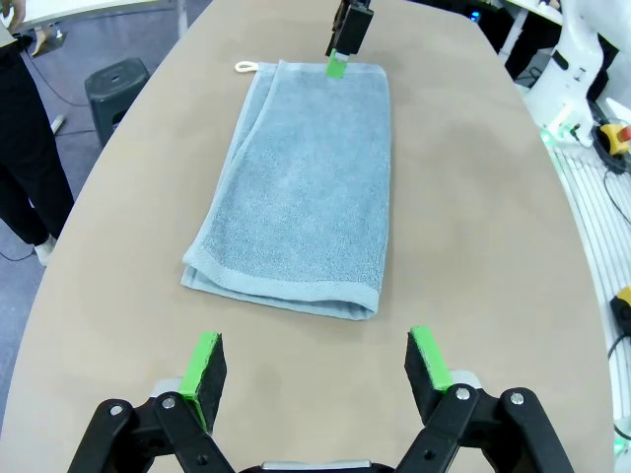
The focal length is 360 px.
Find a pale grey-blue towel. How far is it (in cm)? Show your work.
Position in the image: (297, 188)
Opposite edges: (223, 169), (389, 197)
Apparent size = √((389 - 223)² + (197 - 169)²) = 168 px
Actual size ≈ 17.4 cm
Distance = focal length × actual size / apparent size = 360 × 17.4 / 168 = 37.3 cm
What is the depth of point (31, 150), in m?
0.702
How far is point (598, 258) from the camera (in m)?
0.528
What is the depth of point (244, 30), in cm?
53.1
